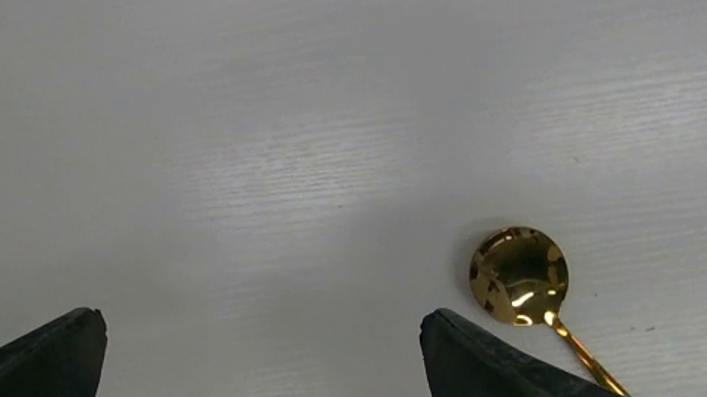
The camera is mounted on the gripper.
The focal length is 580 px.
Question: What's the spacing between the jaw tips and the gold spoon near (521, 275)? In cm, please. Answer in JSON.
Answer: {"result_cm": 12.7}

